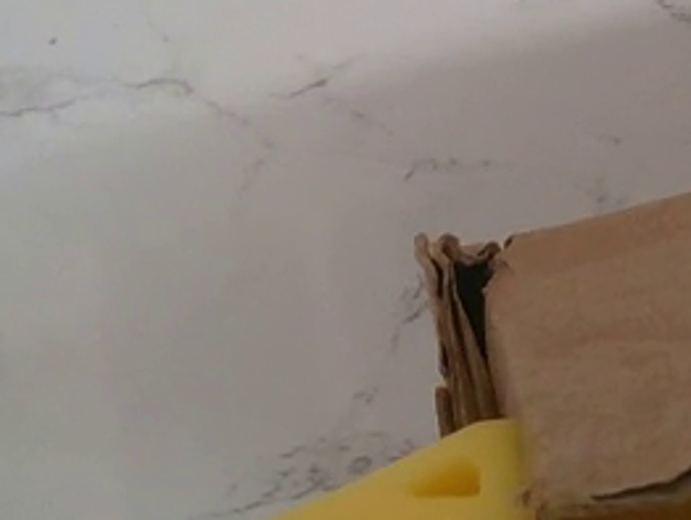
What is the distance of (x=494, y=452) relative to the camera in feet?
0.28

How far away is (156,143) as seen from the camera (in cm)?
29.9

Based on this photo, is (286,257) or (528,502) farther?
(286,257)

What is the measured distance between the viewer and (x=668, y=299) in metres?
0.10

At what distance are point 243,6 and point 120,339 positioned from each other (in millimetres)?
103

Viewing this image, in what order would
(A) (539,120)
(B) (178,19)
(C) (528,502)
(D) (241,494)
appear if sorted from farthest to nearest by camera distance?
1. (B) (178,19)
2. (A) (539,120)
3. (D) (241,494)
4. (C) (528,502)

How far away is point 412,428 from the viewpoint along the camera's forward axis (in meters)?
0.27

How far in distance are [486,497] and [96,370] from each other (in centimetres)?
21.3

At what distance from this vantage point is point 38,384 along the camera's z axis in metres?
0.28

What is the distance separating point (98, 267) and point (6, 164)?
0.137ft

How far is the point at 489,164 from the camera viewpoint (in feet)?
0.94

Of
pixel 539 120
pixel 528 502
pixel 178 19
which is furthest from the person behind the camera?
pixel 178 19

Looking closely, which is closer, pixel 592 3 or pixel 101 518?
pixel 101 518

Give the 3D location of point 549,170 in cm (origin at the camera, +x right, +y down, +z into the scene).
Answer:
(5.7, -2.5, 28.4)

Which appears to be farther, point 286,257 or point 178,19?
point 178,19

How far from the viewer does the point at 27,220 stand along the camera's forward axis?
0.969 feet

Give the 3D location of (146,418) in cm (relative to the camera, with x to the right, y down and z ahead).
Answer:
(-4.8, 3.9, 27.4)

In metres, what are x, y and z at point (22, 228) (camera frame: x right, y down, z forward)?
(-0.084, -0.009, 0.295)

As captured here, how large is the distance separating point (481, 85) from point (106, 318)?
0.390ft

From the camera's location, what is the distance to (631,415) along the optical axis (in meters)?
0.08

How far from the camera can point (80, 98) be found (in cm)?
30.7

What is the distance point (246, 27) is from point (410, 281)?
0.305ft
